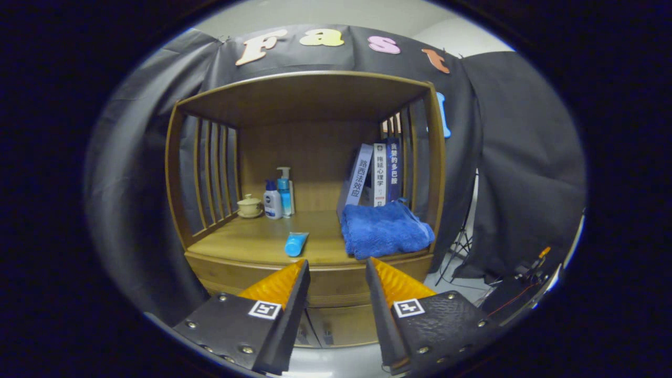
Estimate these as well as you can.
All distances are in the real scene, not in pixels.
Say how far point (217, 286) is from point (268, 306).
0.359 meters
distance from point (316, 192) to point (201, 193)?
0.383 meters
Where in the image can you see a wooden cabinet? Not visible? Then just say n/a.
(310, 105)
